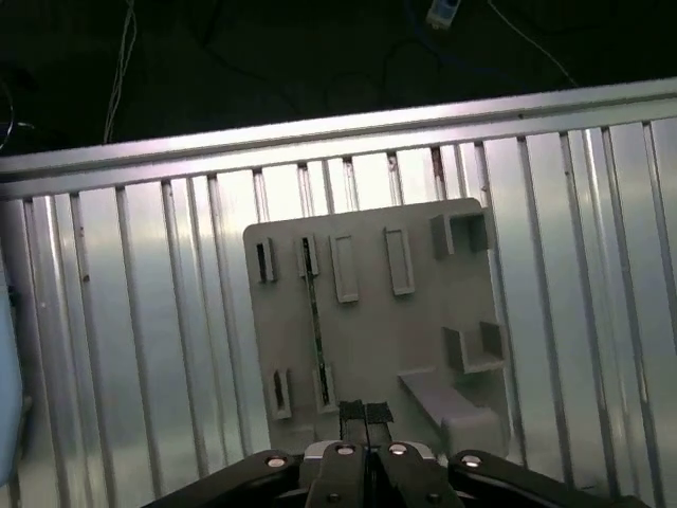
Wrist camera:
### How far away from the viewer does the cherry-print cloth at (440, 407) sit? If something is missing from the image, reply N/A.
N/A

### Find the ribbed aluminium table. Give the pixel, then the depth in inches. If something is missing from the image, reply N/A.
(128, 319), 14.1 inches

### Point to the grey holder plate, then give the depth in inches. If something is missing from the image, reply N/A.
(423, 319), 14.2 inches

